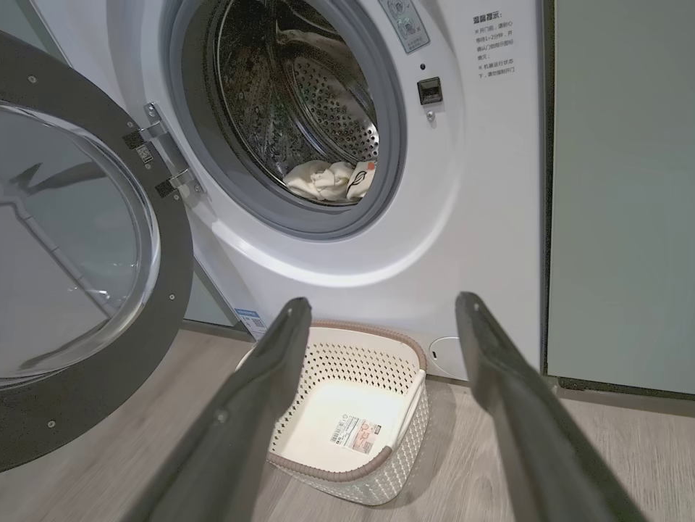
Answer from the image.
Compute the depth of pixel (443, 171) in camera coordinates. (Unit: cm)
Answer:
37 centimetres
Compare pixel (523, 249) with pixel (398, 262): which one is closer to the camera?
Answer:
pixel (523, 249)
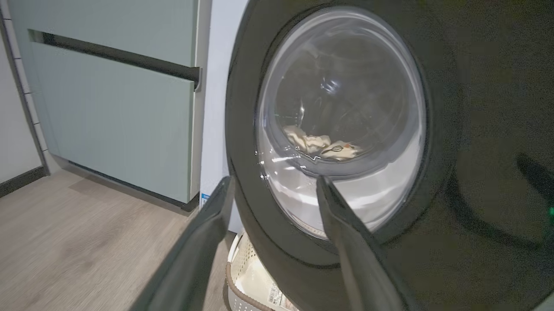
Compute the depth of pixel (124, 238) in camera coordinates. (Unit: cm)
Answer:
62 centimetres
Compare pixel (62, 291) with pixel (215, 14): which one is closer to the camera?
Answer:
pixel (215, 14)
